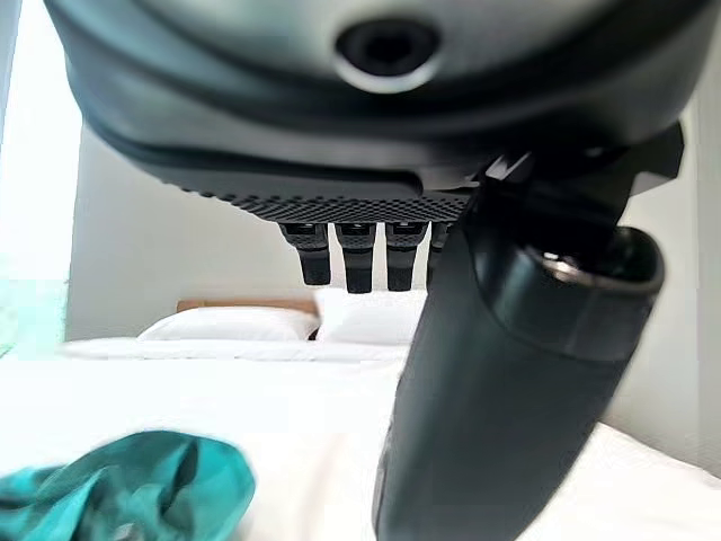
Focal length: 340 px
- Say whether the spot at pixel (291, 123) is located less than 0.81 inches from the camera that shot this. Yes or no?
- No.
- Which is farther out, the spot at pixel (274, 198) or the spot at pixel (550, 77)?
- The spot at pixel (274, 198).
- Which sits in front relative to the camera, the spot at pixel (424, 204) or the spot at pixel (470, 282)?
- The spot at pixel (470, 282).
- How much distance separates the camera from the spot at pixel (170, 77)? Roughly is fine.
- Around 2 inches.
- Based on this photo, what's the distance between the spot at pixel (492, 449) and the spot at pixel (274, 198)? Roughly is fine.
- Around 3 inches.
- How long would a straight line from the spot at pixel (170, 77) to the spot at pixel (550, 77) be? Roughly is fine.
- Around 2 inches.
